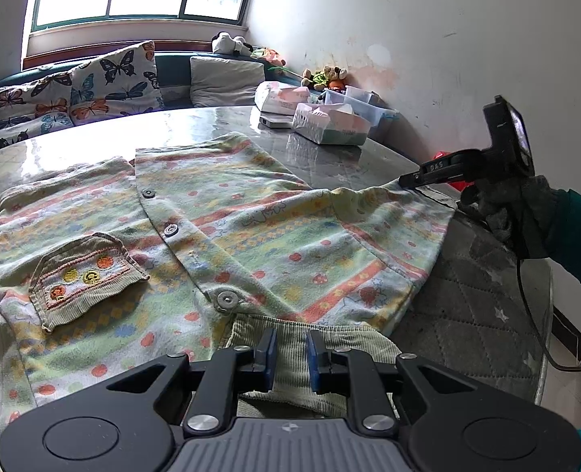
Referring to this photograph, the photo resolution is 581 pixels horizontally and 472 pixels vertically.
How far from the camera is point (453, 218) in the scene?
0.40 metres

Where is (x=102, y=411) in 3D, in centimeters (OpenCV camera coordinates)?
(-4.3, 3.9, 5.0)

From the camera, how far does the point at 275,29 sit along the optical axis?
91.34 inches

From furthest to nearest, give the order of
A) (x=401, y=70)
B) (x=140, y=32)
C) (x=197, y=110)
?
(x=140, y=32) > (x=401, y=70) > (x=197, y=110)

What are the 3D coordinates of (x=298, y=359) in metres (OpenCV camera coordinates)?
(0.004, 0.068, 0.155)

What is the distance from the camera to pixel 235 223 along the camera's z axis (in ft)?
0.84

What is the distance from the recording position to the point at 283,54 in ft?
7.74

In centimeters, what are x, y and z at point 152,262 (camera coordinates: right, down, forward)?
(-10.0, 1.8, 20.1)

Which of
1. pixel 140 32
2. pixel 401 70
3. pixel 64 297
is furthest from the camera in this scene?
pixel 140 32

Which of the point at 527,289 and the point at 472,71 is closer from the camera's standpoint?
the point at 527,289

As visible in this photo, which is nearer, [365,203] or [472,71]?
[365,203]

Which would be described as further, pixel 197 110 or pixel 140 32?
pixel 140 32

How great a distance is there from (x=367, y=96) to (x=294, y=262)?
179.9 cm

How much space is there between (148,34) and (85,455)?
291.3cm

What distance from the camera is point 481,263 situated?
0.32m

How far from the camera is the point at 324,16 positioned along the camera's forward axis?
1.94m

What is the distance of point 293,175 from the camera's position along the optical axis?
0.34 m

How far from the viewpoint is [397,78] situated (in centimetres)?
173.1

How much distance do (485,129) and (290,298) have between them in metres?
1.81

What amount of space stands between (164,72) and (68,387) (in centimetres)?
209.4

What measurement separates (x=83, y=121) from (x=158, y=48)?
0.97 m

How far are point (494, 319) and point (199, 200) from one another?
312 millimetres

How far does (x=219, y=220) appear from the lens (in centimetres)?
25.9
